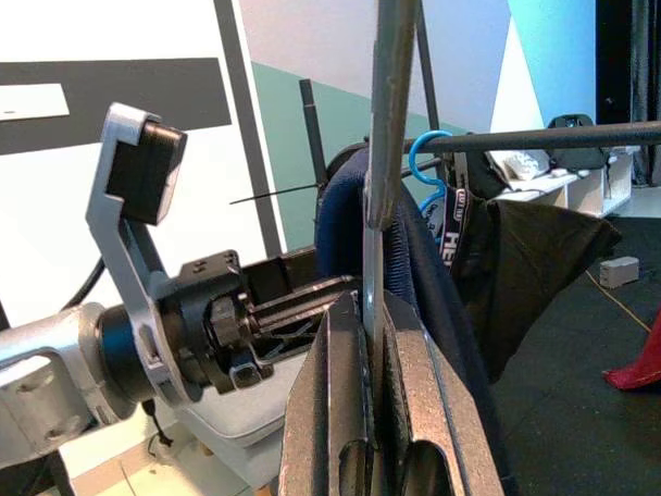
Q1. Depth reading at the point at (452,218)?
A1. 50.0 centimetres

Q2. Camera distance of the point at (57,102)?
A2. 102.7 centimetres

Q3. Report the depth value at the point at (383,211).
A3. 8.2 centimetres

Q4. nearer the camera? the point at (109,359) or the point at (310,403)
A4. the point at (310,403)

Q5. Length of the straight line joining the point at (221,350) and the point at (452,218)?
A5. 37.6 centimetres

